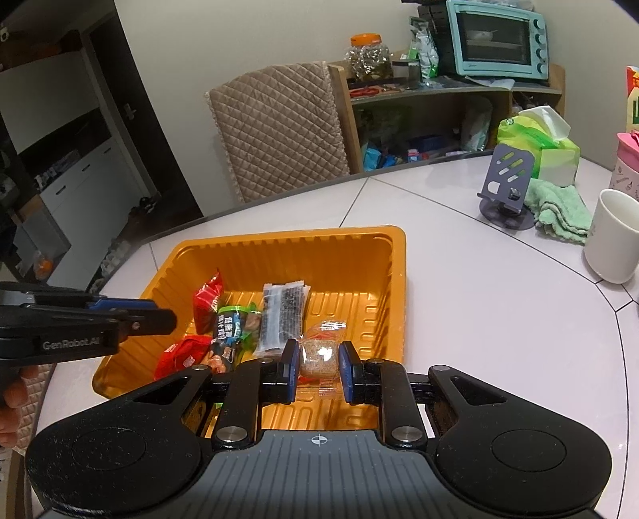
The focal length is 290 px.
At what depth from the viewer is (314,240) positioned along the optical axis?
296mm

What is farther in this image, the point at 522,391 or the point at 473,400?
the point at 522,391

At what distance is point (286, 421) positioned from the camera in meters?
0.23

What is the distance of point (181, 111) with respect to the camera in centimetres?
105.2

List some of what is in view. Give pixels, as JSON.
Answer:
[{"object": "small clear-wrapped crumbly cake", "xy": [320, 357]}]

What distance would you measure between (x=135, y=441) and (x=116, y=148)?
10.666 ft

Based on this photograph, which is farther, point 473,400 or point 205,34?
point 205,34

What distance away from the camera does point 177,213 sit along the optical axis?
239.1 cm

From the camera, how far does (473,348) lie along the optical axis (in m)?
0.24

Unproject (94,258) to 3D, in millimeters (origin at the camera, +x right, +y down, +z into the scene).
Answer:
(-1821, -141, 1911)

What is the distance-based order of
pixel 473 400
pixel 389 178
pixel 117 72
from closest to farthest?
pixel 473 400 < pixel 389 178 < pixel 117 72

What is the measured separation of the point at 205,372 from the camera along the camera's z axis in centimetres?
8.7

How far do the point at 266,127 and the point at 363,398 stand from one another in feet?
3.42

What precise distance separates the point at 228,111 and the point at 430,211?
0.85 metres

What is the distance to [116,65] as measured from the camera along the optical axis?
1819 mm

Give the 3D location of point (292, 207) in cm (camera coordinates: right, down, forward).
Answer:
(-4.4, -11.4, 48.2)

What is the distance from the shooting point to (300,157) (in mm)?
1026

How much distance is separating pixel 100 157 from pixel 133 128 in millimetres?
519
